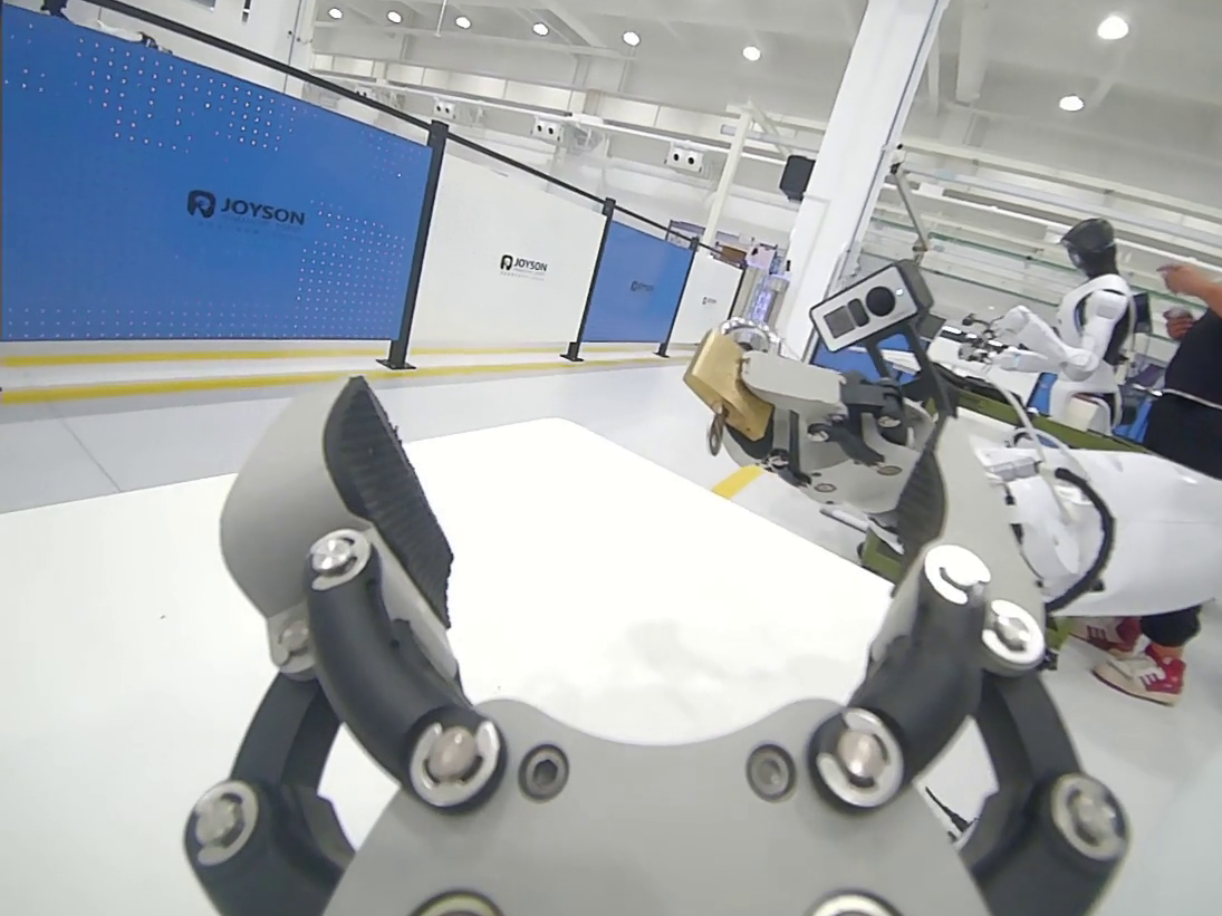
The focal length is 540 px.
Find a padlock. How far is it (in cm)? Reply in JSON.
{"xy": [725, 384], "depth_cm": 23.4}
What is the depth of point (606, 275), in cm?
387.5
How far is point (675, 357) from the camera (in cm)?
495.9
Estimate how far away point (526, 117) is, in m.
7.581
